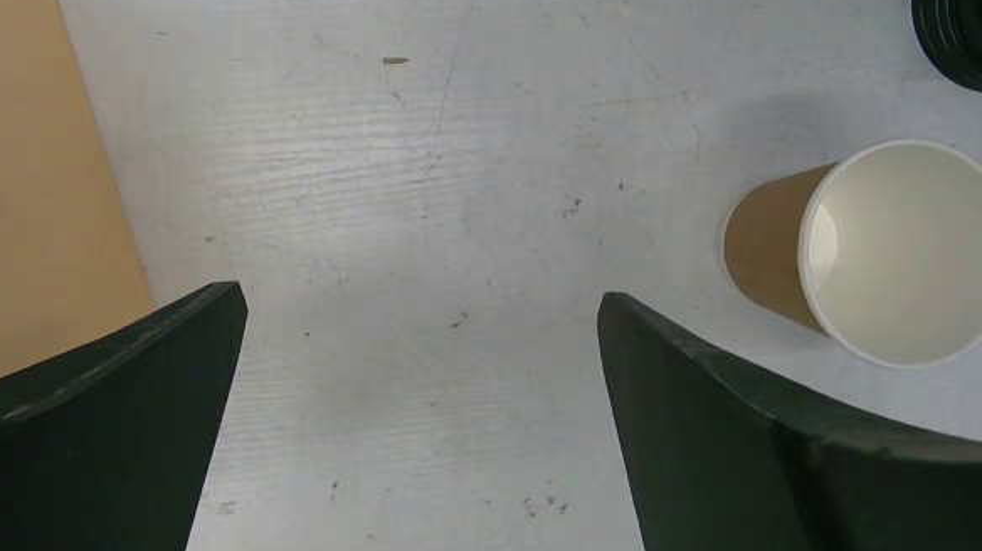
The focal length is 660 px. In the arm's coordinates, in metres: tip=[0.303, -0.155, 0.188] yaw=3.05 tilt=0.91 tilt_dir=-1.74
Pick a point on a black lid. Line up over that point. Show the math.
Black lid: pixel (945, 0)
Spot straight below the gripper: (399, 268)
Error right in the image ≈ 0.270 m
Error up in the image ≈ 0.137 m
Image right, in the arm's axes = (cos(yaw), sin(yaw)) = (cos(3.05), sin(3.05)) = (-0.996, 0.091)
Image up, in the arm's axes = (-sin(yaw), cos(yaw)) = (-0.091, -0.996)
Move = error right * image right + error up * image up = 0.270 * (-0.996, 0.091) + 0.137 * (-0.091, -0.996) = (-0.281, -0.112) m
New position = tip + move = (0.303, -0.155) + (-0.281, -0.112) = (0.022, -0.267) m
Length of the move = sqrt((-0.281)^2 + (-0.112)^2) = 0.302 m
Lined up to begin with (within 0.02 m)? 0.302 >= 0.02, so no
